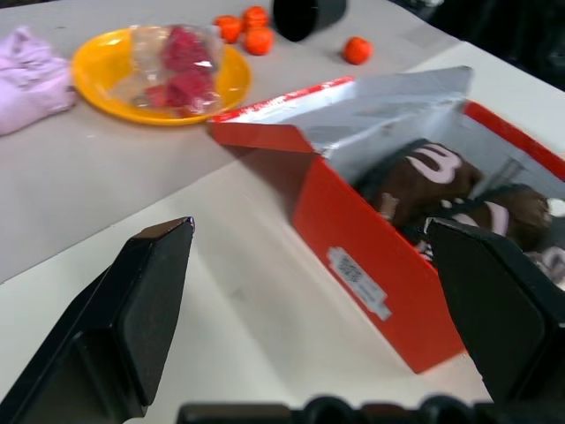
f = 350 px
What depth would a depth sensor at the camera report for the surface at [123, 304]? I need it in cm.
6.1cm
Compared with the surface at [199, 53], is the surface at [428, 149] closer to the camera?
yes
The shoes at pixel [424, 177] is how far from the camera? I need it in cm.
24.6cm
